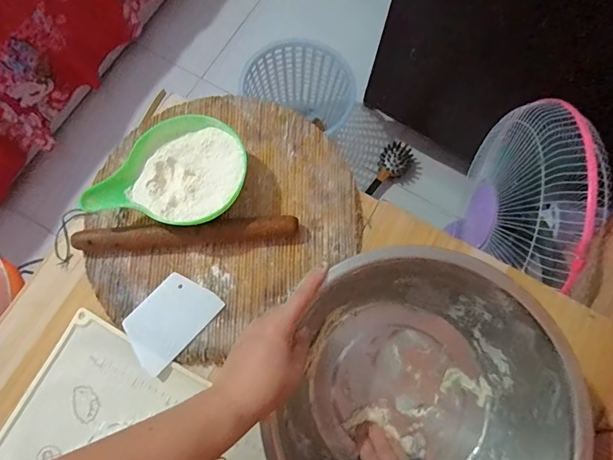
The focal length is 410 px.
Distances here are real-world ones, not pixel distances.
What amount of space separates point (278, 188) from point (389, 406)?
0.309m

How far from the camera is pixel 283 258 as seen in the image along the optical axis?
0.529m

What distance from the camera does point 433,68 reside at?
0.841m

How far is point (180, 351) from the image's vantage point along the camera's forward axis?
1.610 feet

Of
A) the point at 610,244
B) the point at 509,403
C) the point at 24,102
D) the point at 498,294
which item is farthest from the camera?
the point at 24,102

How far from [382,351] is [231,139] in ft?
1.073

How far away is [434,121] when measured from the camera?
92.0 centimetres

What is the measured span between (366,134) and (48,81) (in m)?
0.865

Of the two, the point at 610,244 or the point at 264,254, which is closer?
the point at 264,254

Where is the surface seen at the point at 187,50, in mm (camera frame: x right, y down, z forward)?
(-369, -557, 1246)

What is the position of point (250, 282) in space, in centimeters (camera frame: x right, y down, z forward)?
(-7.3, 6.8, 51.9)

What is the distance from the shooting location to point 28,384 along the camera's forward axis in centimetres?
49.5

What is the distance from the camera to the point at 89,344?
507mm

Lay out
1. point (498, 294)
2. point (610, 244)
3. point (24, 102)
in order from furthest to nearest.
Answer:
1. point (24, 102)
2. point (610, 244)
3. point (498, 294)

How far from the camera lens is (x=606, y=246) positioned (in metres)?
0.603

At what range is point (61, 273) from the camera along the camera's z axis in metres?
0.524

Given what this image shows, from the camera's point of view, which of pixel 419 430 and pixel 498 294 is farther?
pixel 419 430

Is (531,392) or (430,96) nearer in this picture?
(531,392)

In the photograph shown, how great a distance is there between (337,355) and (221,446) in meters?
0.217

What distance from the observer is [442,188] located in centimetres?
111.2

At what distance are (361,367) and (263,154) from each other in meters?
0.312

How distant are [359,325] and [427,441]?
0.150 metres

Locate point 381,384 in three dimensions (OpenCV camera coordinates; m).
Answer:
(0.091, 0.188, 0.495)
